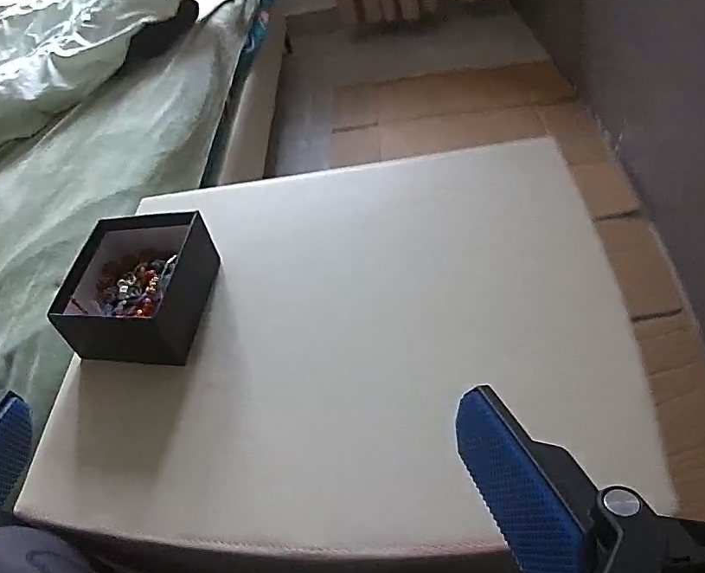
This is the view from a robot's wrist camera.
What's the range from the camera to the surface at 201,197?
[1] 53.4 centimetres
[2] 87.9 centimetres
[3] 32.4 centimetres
1
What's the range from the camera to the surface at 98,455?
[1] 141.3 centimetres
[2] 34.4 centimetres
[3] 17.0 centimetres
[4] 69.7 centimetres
2
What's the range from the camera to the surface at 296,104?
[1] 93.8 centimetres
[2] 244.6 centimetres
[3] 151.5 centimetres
3
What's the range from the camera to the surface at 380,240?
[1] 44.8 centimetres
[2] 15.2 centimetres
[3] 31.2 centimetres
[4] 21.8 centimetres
1
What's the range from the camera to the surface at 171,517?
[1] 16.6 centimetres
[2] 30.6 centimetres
2
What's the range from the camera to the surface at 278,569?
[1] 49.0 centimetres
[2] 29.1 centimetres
2
